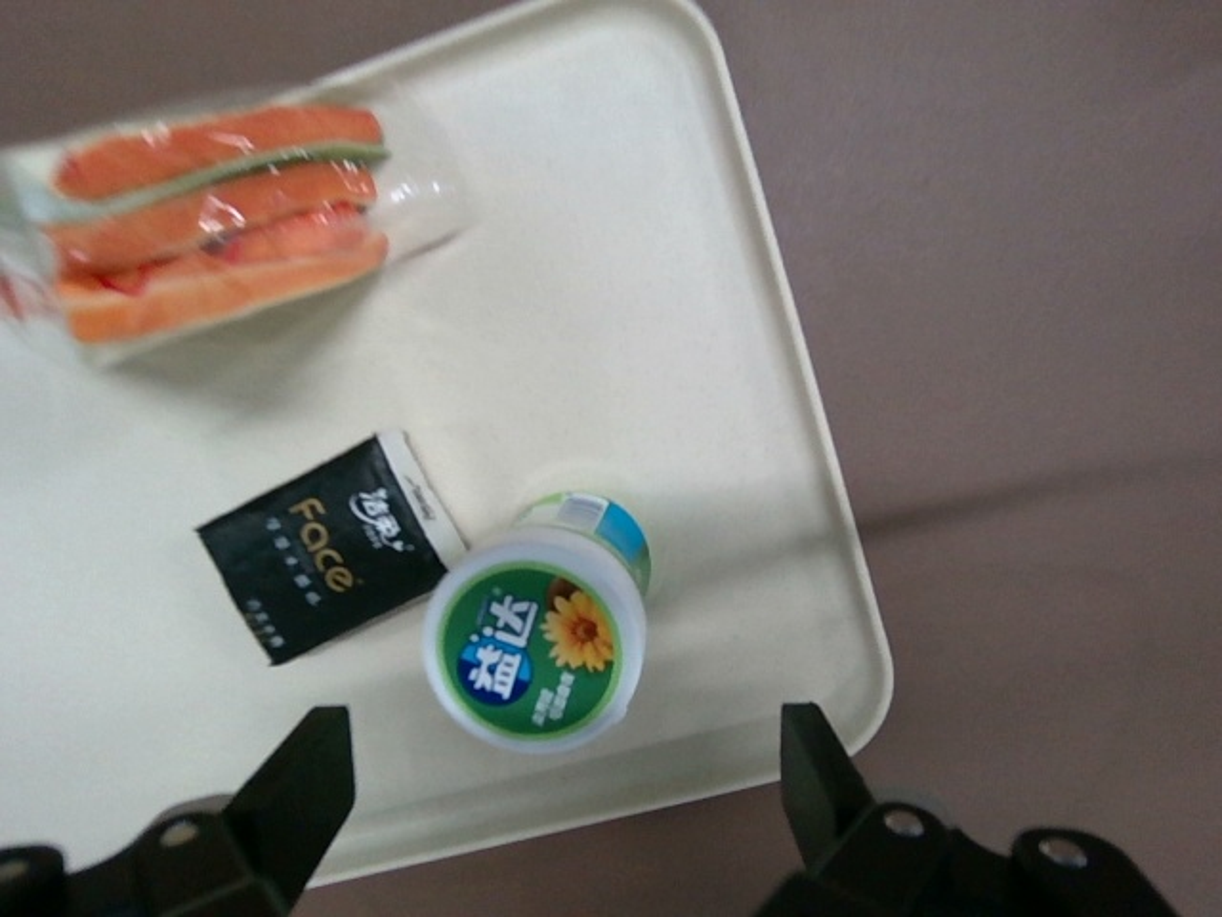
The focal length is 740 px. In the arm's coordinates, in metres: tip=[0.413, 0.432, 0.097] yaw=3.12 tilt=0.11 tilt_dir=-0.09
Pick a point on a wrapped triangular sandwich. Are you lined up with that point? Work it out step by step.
Wrapped triangular sandwich: pixel (212, 213)
Going straight down, the gripper lands at: (589, 670)
Error right in the image ≈ -0.096 m
Error up in the image ≈ 0.113 m
Image right, in the arm's axes = (cos(yaw), sin(yaw)) = (cos(3.12), sin(3.12)) = (-1.000, 0.022)
Image up, in the arm's axes = (-sin(yaw), cos(yaw)) = (-0.022, -1.000)
Move = error right × image right + error up × image up = -0.096 × (-1.000, 0.022) + 0.113 × (-0.022, -1.000) = (0.094, -0.115) m
New position = tip + move = (0.413, 0.432) + (0.094, -0.115) = (0.507, 0.317) m
Length of the move = √(0.094² + (-0.115)²) = 0.149 m
Lined up (within 0.02 m)? 0.149 ≥ 0.02, so no
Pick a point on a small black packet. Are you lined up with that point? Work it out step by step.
Small black packet: pixel (329, 545)
Going straight down, the gripper lands at: (589, 670)
Error right in the image ≈ -0.094 m
Error up in the image ≈ 0.017 m
Image right, in the arm's axes = (cos(yaw), sin(yaw)) = (cos(3.12), sin(3.12)) = (-1.000, 0.022)
Image up, in the arm's axes = (-sin(yaw), cos(yaw)) = (-0.022, -1.000)
Move = error right × image right + error up × image up = -0.094 × (-1.000, 0.022) + 0.017 × (-0.022, -1.000) = (0.094, -0.019) m
New position = tip + move = (0.413, 0.432) + (0.094, -0.019) = (0.507, 0.413) m
Length of the move = √(0.094² + (-0.019)²) = 0.096 m
Lined up (within 0.02 m)? 0.096 ≥ 0.02, so no
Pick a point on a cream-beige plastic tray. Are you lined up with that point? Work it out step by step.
Cream-beige plastic tray: pixel (631, 325)
Going straight down, the gripper lands at: (589, 670)
Error right in the image ≈ 0.003 m
Error up in the image ≈ 0.086 m
Image right, in the arm's axes = (cos(yaw), sin(yaw)) = (cos(3.12), sin(3.12)) = (-1.000, 0.022)
Image up, in the arm's axes = (-sin(yaw), cos(yaw)) = (-0.022, -1.000)
Move = error right × image right + error up × image up = 0.003 × (-1.000, 0.022) + 0.086 × (-0.022, -1.000) = (-0.005, -0.086) m
New position = tip + move = (0.413, 0.432) + (-0.005, -0.086) = (0.408, 0.346) m
Length of the move = √((-0.005)² + (-0.086)²) = 0.086 m
Lined up (within 0.02 m)? 0.086 ≥ 0.02, so no
